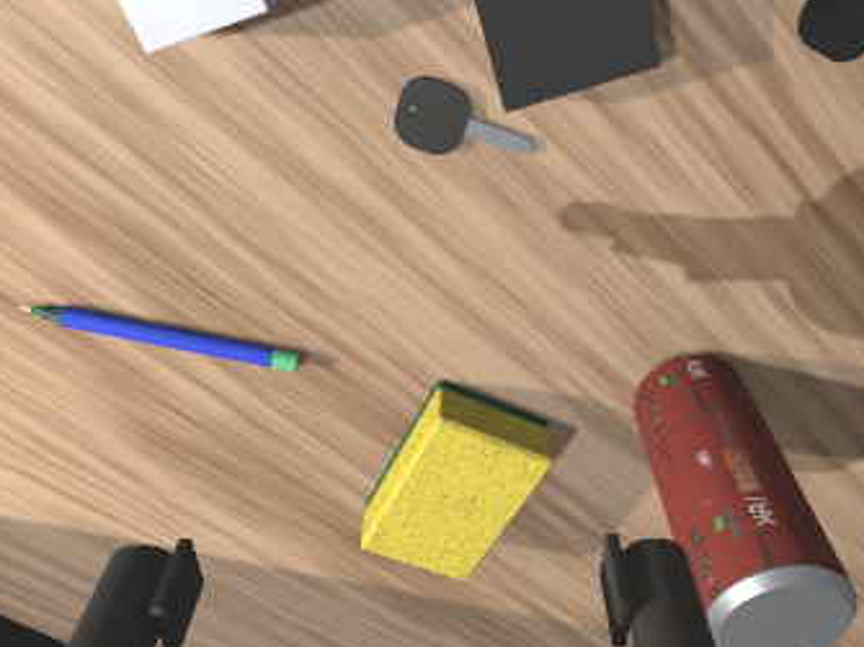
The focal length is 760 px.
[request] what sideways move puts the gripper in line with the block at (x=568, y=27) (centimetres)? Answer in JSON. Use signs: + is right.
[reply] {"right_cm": 4.7}
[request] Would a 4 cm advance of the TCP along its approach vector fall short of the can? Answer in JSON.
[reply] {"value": true}
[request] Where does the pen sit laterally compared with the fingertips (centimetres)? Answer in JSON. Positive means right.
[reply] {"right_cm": -11.8}
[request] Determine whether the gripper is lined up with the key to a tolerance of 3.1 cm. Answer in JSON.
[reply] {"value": true}
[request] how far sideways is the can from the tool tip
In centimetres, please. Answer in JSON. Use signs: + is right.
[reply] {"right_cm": 10.8}
